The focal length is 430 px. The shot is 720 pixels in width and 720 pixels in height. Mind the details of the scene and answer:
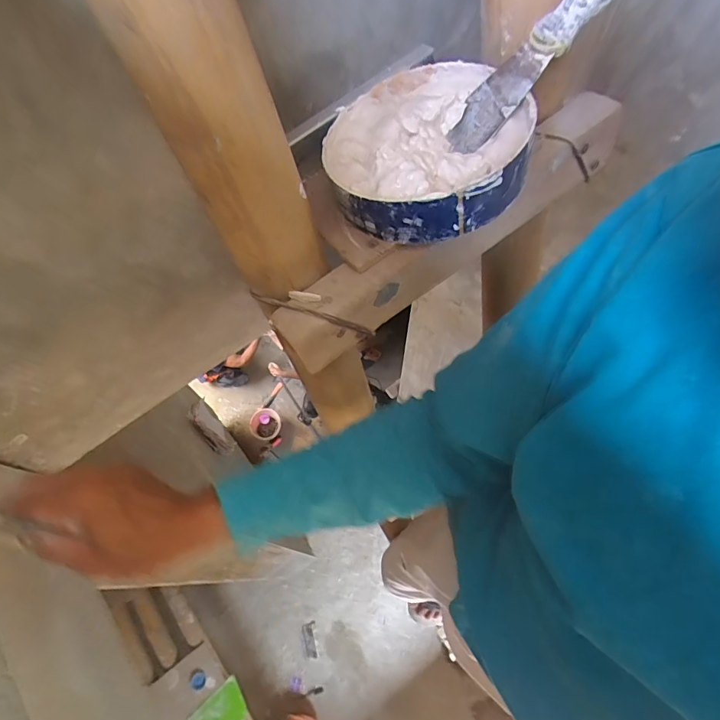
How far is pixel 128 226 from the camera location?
34.7 cm

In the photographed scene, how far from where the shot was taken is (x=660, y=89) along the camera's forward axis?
60.2 centimetres

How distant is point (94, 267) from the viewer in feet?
1.165

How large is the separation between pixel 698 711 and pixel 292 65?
1.527ft

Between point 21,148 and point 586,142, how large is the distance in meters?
0.395

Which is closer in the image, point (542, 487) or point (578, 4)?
point (542, 487)

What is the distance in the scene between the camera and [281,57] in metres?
0.339

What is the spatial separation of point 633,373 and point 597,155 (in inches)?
10.14

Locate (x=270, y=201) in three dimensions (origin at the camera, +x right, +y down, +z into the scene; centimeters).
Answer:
(-5.3, -9.4, 26.0)

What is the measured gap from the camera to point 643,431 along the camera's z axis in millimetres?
189

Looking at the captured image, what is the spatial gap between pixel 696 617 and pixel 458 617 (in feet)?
1.165

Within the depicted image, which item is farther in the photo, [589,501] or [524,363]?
[524,363]

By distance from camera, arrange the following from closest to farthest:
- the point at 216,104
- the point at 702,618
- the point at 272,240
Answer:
the point at 702,618 → the point at 216,104 → the point at 272,240

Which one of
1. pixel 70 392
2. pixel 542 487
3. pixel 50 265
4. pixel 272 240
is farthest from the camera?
pixel 70 392

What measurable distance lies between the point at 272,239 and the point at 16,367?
27.2cm

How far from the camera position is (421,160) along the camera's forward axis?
296mm

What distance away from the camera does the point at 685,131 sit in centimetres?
61.2

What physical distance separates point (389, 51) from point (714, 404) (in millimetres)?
401

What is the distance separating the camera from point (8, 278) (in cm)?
31.6

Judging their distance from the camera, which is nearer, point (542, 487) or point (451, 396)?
point (542, 487)

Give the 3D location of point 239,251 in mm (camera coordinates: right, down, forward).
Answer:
(-78, -70, 283)

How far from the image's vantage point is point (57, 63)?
24.9cm

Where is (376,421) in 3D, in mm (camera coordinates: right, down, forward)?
(14, 54, 378)
